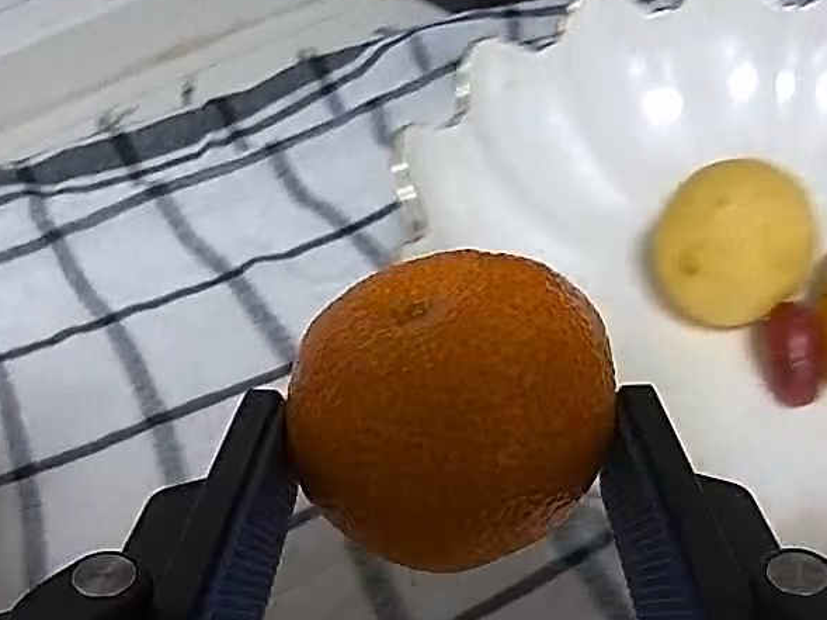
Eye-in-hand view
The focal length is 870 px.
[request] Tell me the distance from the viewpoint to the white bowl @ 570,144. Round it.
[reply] Its depth is about 35 cm.
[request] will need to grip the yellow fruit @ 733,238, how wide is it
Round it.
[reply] Something like 6 cm.
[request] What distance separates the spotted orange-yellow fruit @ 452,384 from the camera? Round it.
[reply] Somewhere near 10 cm.
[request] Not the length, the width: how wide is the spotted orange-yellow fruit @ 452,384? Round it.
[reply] 4 cm
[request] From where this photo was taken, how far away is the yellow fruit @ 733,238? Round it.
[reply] Maybe 26 cm.
